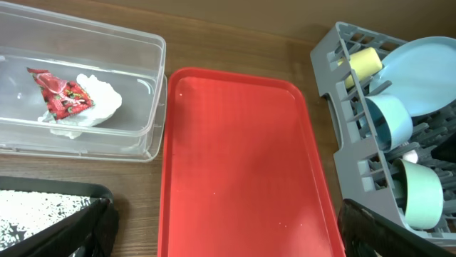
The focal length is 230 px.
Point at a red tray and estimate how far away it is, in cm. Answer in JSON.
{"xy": [246, 205], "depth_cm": 38.3}
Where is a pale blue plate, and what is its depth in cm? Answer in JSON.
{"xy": [418, 70], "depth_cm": 52.0}
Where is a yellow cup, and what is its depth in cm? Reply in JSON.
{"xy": [366, 65], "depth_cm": 50.4}
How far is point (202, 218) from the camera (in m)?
0.354
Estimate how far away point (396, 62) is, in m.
0.560
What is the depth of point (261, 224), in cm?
37.4
